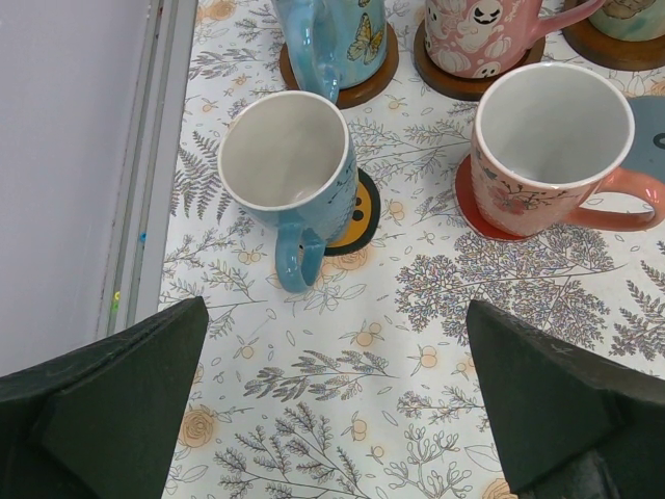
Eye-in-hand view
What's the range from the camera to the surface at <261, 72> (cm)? That's 43.0 cm.
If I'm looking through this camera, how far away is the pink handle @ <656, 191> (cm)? I'd say 23.7 cm.
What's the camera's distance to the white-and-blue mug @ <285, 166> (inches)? About 13.4 in.
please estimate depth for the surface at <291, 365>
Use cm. Its depth is about 32.9 cm.
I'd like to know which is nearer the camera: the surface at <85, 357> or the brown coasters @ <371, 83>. The surface at <85, 357>.
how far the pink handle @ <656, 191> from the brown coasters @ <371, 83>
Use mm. Around 236 mm.
